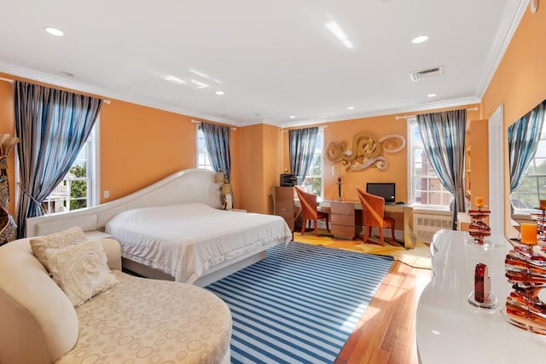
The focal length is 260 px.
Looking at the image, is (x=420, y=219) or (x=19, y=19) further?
(x=420, y=219)

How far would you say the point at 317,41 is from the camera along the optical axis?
2400mm

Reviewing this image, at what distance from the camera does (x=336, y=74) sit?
10.4ft

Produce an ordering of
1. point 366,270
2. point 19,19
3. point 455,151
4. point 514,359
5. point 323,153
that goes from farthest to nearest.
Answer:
point 323,153 → point 455,151 → point 366,270 → point 19,19 → point 514,359

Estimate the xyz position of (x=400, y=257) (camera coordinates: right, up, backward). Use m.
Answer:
(1.99, -1.17, -3.99)

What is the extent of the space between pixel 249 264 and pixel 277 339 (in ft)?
5.44

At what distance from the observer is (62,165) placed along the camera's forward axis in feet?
10.6

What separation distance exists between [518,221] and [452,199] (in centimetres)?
298

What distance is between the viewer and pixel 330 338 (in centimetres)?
203

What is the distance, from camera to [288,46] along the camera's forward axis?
2.49 metres

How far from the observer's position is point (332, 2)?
1885 mm

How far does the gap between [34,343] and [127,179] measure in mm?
3109

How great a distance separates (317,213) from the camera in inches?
209

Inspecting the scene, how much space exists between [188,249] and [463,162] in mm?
4471

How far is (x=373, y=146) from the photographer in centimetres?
514

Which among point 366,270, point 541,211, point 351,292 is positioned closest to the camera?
point 541,211

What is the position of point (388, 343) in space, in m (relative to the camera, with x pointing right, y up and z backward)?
(0.89, -1.24, -1.96)

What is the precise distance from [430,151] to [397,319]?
3320mm

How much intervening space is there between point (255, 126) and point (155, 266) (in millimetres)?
3859

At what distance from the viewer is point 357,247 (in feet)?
14.9

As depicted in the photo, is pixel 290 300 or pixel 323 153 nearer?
pixel 290 300

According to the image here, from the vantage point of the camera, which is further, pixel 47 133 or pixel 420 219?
pixel 420 219

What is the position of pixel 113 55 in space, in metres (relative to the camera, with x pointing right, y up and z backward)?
(-1.65, 1.31, -2.66)
